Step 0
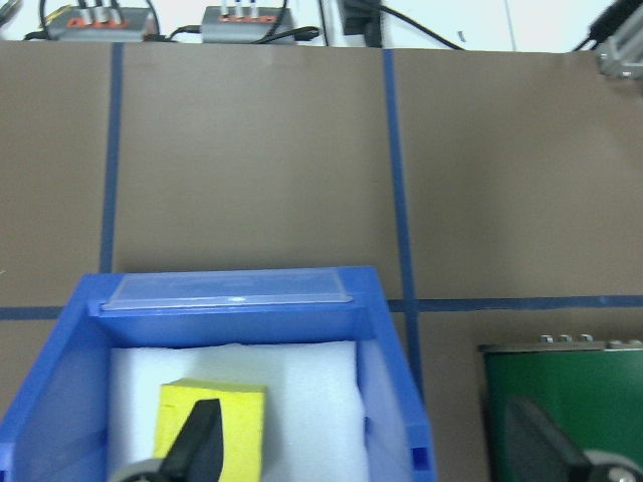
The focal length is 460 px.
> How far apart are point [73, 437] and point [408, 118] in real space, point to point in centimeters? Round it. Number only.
35
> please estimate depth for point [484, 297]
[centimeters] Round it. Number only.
38
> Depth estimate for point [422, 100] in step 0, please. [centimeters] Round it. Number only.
42
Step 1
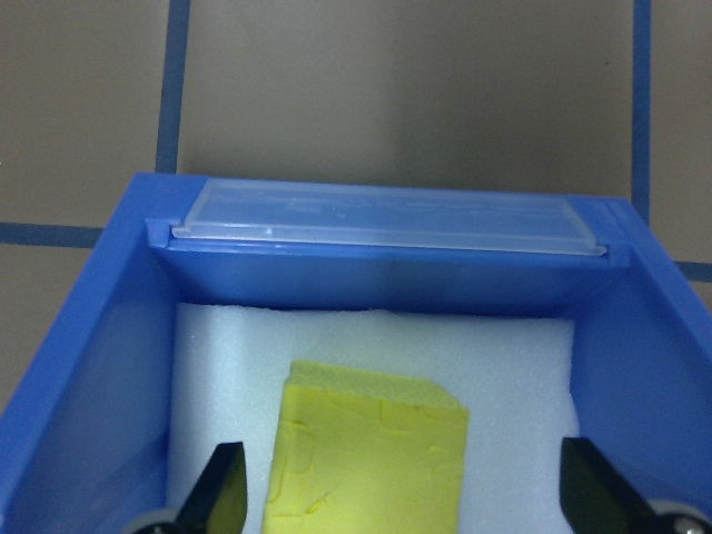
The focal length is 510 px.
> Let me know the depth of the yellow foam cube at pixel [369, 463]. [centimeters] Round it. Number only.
15
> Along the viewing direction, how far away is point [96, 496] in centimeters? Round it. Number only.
15
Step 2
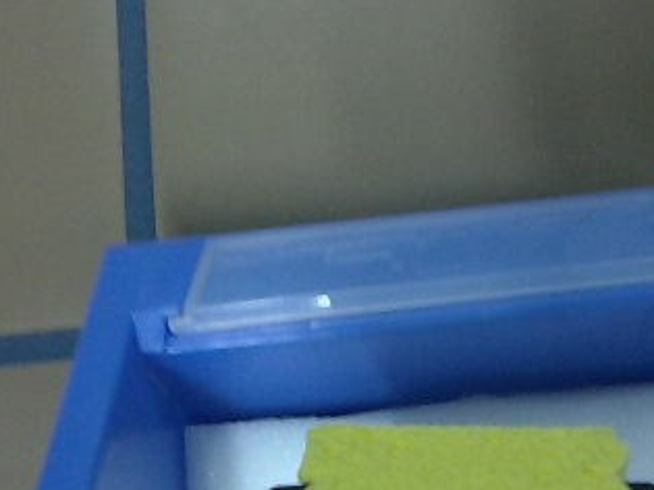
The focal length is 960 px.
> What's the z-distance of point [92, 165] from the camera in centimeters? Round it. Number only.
32
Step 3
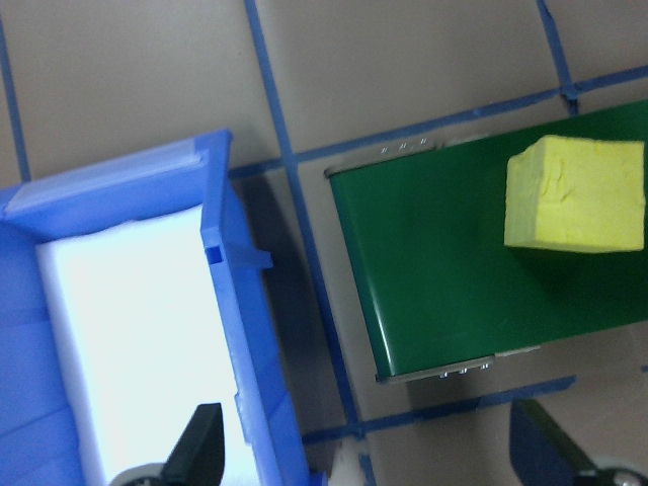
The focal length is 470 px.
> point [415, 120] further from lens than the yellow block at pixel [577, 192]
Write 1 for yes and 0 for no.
1
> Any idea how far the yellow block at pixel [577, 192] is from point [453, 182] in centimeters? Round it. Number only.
8
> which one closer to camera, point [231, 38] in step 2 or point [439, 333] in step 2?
point [439, 333] in step 2
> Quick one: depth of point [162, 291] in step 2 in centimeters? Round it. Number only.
26
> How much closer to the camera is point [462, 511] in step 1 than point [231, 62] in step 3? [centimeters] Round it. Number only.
20
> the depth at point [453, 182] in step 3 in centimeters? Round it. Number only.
32
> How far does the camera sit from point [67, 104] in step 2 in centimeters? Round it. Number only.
32
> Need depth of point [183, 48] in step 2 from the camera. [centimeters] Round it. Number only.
32
